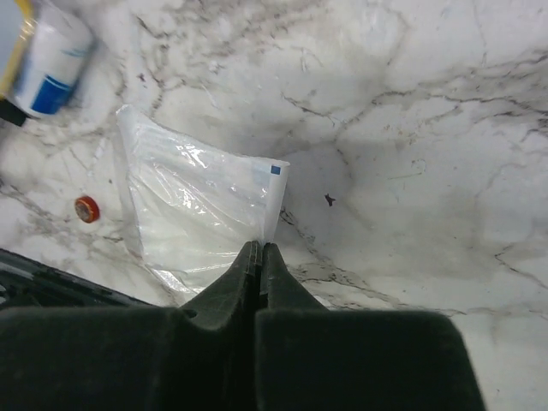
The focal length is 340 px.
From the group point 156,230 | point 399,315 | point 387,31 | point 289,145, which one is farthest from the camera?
point 289,145

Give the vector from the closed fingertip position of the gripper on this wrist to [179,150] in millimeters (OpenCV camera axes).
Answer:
(-41, -47, 11)

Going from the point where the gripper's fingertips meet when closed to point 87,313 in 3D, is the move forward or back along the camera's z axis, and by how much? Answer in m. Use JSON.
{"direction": "back", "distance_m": 0.115}

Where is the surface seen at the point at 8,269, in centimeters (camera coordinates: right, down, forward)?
(-37.2, 8.5, 45.9)

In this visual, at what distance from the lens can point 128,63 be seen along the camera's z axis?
0.23 metres

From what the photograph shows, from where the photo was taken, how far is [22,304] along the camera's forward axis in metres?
0.43

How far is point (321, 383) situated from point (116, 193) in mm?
299

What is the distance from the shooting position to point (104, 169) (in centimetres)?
28.5

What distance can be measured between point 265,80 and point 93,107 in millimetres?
156

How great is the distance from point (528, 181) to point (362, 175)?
75 millimetres

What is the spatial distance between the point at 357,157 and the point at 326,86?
0.134ft

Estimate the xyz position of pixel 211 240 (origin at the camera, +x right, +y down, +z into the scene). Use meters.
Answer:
(-0.032, 0.016, 0.165)

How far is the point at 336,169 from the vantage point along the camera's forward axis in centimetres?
18.8

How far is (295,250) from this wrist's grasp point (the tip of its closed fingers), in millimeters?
76

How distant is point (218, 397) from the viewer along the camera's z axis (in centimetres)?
5.8

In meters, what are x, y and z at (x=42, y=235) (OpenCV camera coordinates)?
(-0.272, 0.032, 0.386)

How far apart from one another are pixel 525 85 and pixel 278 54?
4.49 inches

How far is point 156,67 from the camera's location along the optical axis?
0.22 metres

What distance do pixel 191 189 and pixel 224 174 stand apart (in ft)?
0.07

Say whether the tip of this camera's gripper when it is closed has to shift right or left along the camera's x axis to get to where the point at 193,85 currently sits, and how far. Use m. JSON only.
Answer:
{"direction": "left", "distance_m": 0.046}

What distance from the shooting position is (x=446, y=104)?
0.497ft

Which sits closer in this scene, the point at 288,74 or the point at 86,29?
the point at 288,74

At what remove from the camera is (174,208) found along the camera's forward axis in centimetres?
16.7

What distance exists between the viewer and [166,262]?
177 mm

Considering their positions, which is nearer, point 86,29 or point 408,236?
point 408,236

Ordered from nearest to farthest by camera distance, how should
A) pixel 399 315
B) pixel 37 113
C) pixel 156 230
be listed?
pixel 399 315, pixel 156 230, pixel 37 113

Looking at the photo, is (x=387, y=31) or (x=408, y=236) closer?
(x=387, y=31)
